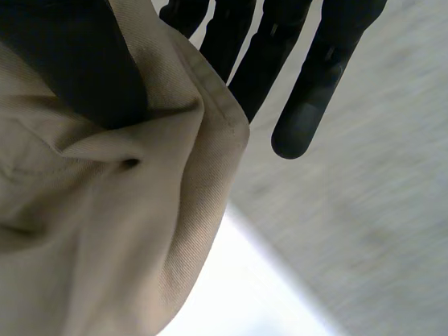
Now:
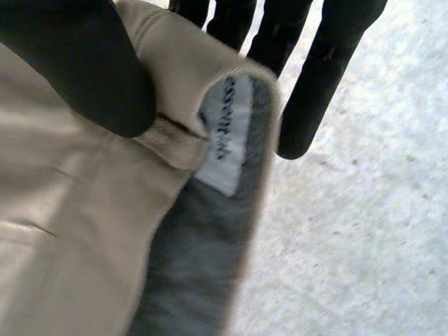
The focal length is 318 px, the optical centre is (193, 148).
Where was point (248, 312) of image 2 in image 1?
[367, 180]
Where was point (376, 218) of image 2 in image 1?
out of view
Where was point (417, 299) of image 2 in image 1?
out of view
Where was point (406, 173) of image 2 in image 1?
out of view
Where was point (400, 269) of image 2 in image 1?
out of view
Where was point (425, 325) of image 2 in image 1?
out of view
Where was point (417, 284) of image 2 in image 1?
out of view
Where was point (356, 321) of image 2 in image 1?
out of view
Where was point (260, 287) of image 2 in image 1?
[394, 156]
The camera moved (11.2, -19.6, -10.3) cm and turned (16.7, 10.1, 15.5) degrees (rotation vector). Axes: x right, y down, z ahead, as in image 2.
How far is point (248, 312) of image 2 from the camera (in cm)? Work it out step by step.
In image 1: (367, 180)
Lens distortion: small
Without the rotation = (367, 180) rotated by (-16.7, -10.1, -15.5) degrees = (321, 231)
Shift in y = 231 - 312 = -81 px
Pixels from centre = 231 - 148 = 83 px
Depth = (focal length * move down - pixels from centre * move ahead) / shift = (318 * (-19.6) - 83 * (-10.3)) / (-81) = (-6232.8 - (-854.9)) / (-81) = -5377.9 / (-81) = 66.4 cm
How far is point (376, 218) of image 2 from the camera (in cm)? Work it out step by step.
In image 1: out of view, so can't triangulate
Depth ~ 64.0 cm
